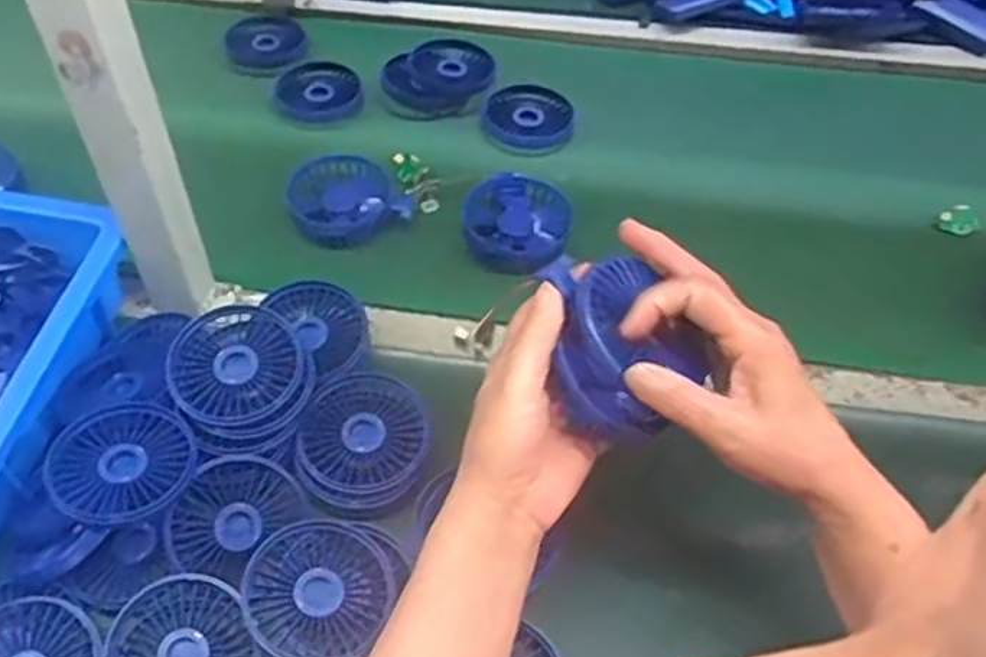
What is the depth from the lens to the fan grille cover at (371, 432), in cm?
55.9
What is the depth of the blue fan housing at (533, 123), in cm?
80.3
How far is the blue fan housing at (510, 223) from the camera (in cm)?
69.9
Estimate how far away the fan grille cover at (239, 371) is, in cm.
55.6
